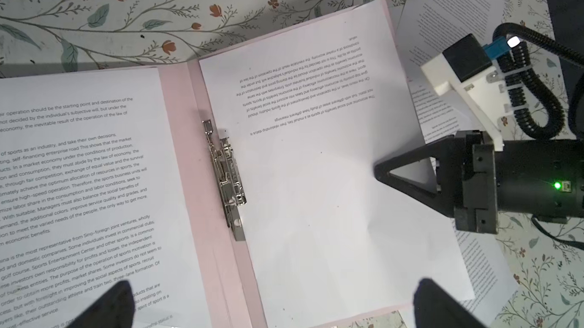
On the horizontal axis of the image, the gripper is positioned relative to the silver metal clip on the right.
The gripper backs away from the pale pink folder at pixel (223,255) by moving to the right.
the on-screen vertical direction for getting the pale pink folder to the silver metal clip is up
